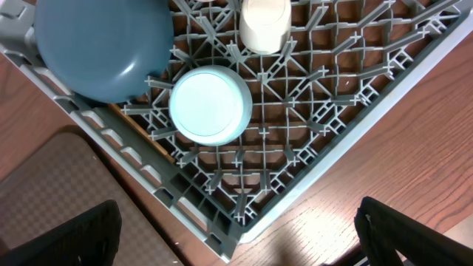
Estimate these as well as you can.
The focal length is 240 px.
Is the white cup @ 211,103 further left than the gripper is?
yes
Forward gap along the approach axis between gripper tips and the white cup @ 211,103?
22.4 centimeters
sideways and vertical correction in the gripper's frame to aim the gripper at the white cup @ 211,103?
left by 3.1 centimeters / down by 2.3 centimeters
